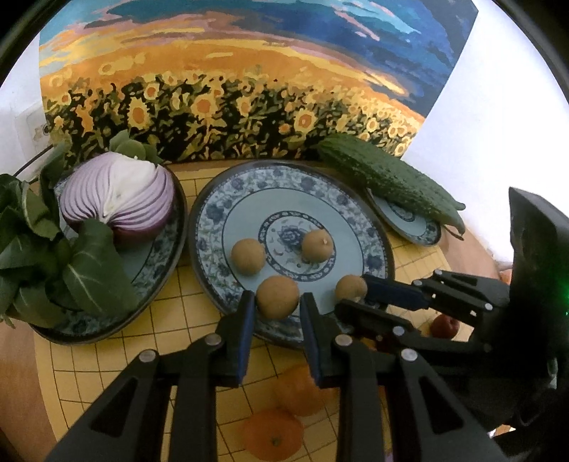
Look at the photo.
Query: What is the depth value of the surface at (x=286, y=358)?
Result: 0.130 metres
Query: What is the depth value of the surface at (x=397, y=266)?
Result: 0.203 metres
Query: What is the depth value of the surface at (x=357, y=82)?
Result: 0.180 metres
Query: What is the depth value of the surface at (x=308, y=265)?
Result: 0.169 metres
